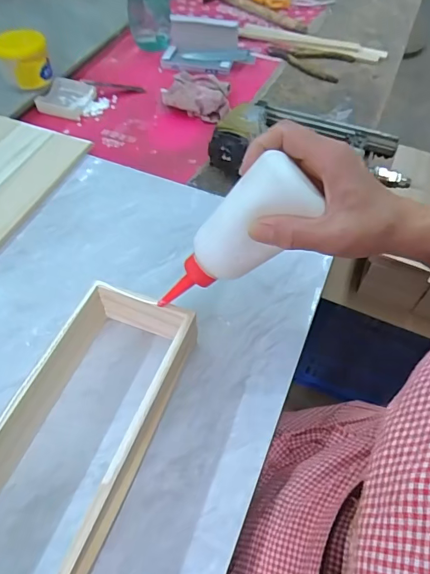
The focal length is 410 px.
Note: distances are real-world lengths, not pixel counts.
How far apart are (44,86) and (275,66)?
0.404 metres

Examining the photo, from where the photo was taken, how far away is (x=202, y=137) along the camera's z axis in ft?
2.004

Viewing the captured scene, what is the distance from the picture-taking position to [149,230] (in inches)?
19.28

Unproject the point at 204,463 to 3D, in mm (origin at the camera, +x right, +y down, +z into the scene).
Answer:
(-9, 147, 342)

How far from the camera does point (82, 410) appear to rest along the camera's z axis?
36.3 cm

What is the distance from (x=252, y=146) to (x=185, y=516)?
286mm

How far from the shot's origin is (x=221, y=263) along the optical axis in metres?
0.313

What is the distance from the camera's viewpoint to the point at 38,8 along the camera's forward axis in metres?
0.812

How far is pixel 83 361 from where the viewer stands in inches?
15.35

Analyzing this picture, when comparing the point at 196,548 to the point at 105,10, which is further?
the point at 105,10

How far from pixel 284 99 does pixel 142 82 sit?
0.817 feet

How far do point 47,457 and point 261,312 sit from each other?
236 mm

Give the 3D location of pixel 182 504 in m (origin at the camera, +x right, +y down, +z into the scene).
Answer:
(-0.026, 0.171, 0.324)

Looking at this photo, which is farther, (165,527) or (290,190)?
(165,527)

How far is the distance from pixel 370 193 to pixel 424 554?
0.219 meters

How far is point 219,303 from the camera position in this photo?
16.89 inches

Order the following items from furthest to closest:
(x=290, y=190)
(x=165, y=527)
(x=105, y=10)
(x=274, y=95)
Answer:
(x=105, y=10), (x=274, y=95), (x=165, y=527), (x=290, y=190)

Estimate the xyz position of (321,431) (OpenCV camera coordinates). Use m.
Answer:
(0.107, 0.145, 0.412)

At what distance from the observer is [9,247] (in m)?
0.478

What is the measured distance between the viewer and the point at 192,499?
0.326 metres

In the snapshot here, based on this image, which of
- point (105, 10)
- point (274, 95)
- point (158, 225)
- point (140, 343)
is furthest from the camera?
point (105, 10)

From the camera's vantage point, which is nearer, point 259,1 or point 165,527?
point 165,527

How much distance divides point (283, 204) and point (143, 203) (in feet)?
0.883
